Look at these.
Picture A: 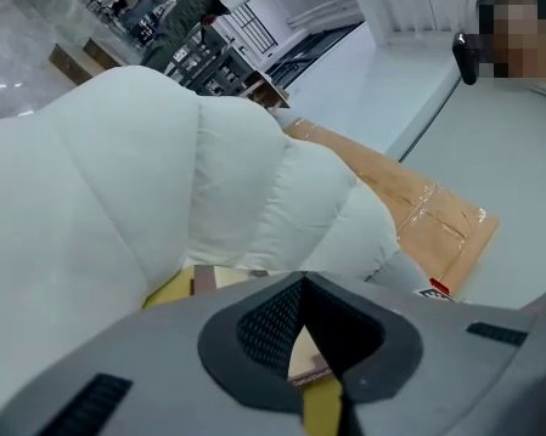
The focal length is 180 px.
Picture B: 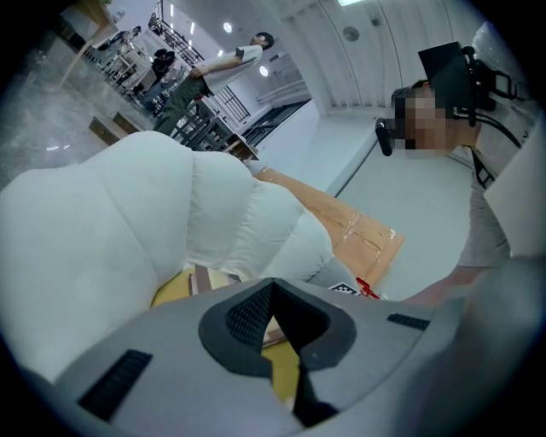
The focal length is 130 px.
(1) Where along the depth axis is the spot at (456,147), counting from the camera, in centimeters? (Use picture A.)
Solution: 86.3 cm
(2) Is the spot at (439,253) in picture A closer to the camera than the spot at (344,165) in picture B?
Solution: Yes
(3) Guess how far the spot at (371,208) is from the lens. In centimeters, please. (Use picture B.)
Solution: 109.3 cm
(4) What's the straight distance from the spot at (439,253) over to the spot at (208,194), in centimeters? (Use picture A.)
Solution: 98.7 cm
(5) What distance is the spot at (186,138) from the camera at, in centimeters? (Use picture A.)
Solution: 22.5 cm
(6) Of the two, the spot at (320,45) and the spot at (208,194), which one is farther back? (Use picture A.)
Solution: The spot at (320,45)
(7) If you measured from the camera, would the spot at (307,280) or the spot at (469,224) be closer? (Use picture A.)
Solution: The spot at (307,280)
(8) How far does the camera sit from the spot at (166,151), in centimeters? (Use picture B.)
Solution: 17.9 cm
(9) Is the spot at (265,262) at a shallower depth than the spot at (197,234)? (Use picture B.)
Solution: No
